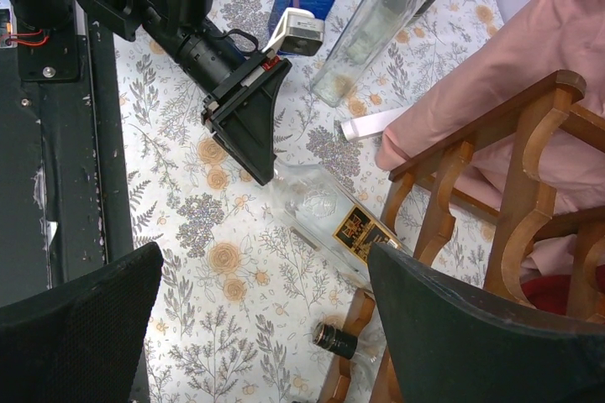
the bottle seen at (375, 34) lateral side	Right
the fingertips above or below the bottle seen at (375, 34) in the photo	Below
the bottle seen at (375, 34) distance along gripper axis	34 cm
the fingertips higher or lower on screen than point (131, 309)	Higher
